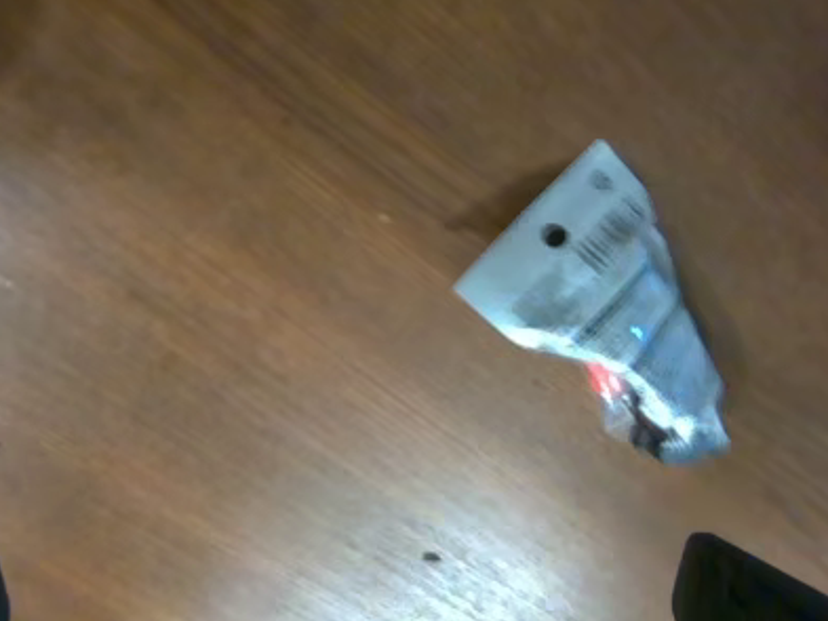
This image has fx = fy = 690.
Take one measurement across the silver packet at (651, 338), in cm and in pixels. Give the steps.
Actual span ≈ 11.4 cm
Opposite edges: (524, 211), (722, 409)
Apparent span = sqrt((722 - 524)^2 + (409 - 211)^2) = 280 px
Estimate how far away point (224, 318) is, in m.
0.283
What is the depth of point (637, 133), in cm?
25.6
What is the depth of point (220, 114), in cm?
25.5
